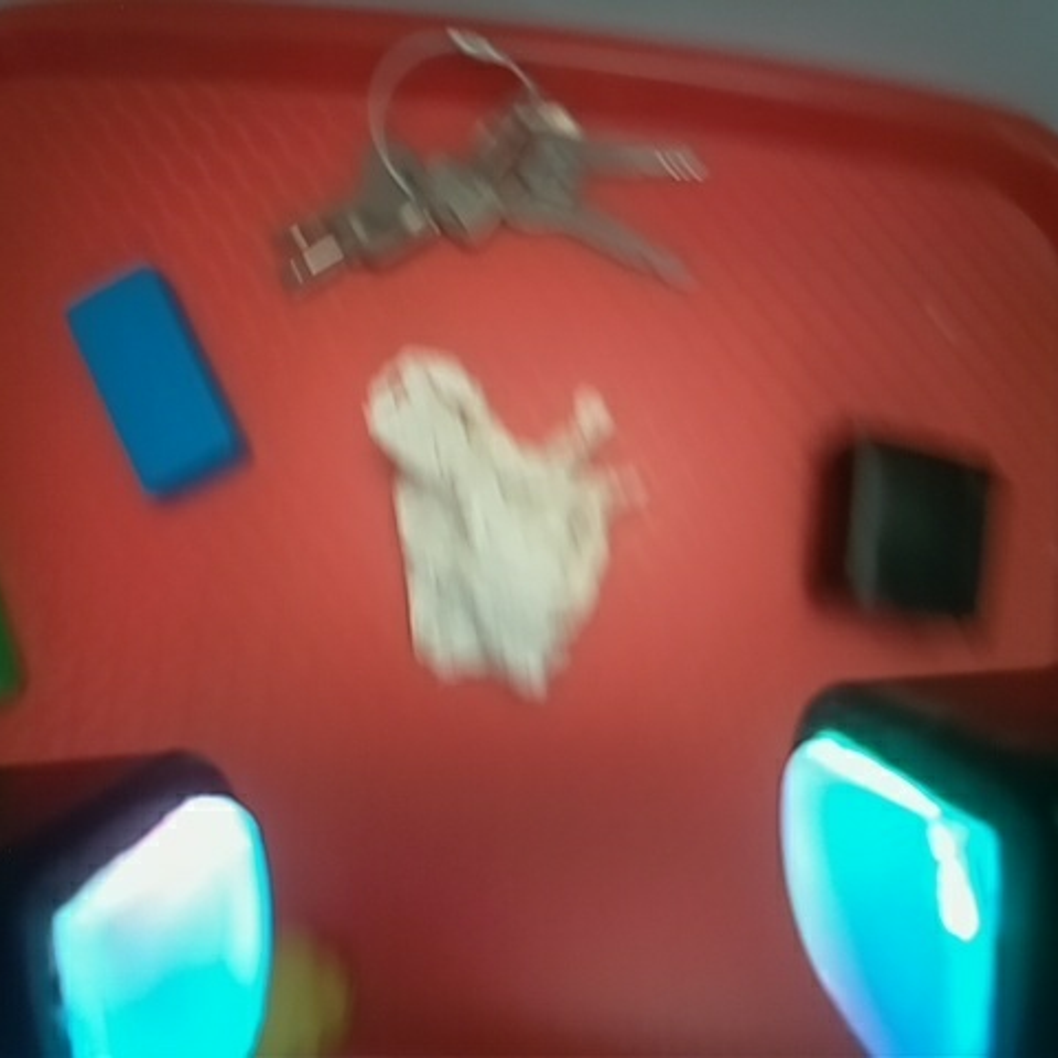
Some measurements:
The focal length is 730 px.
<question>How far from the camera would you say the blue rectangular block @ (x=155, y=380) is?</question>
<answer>0.189 m</answer>
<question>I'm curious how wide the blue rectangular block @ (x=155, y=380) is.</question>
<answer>0.029 m</answer>
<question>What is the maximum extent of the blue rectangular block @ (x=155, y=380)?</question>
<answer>0.059 m</answer>
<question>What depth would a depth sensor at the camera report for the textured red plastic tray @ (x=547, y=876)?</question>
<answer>0.193 m</answer>
